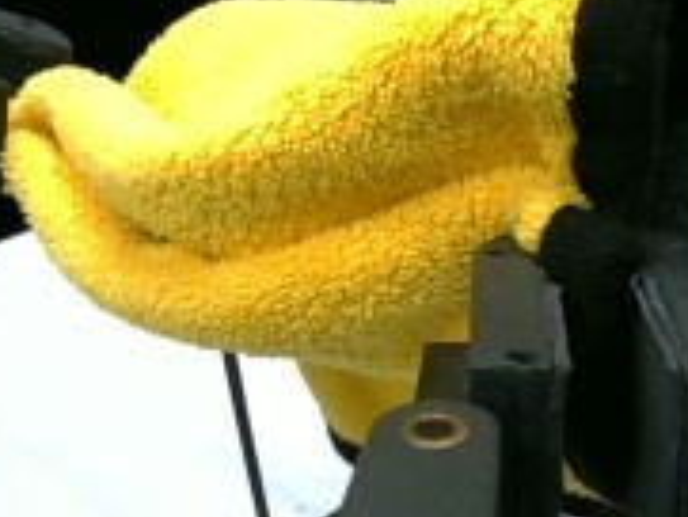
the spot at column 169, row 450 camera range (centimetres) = 47.7
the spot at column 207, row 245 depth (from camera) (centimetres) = 13.1
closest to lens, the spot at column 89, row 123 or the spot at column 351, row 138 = spot at column 351, row 138
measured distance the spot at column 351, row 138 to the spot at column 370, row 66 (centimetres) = 1.0
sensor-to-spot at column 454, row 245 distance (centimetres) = 10.6
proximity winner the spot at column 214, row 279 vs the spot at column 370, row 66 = spot at column 370, row 66
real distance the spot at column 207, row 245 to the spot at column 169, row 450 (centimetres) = 36.9
